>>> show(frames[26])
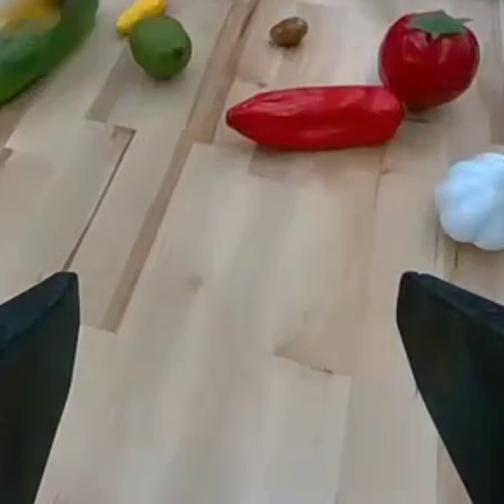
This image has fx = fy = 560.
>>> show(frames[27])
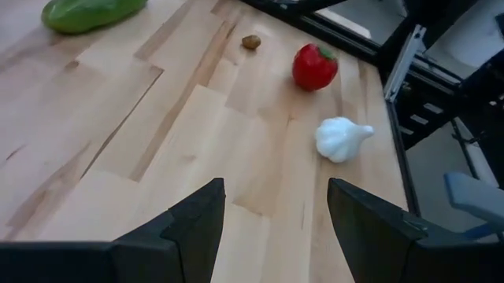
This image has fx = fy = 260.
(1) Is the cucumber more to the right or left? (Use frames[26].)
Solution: left
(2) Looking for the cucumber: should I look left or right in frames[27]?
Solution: left
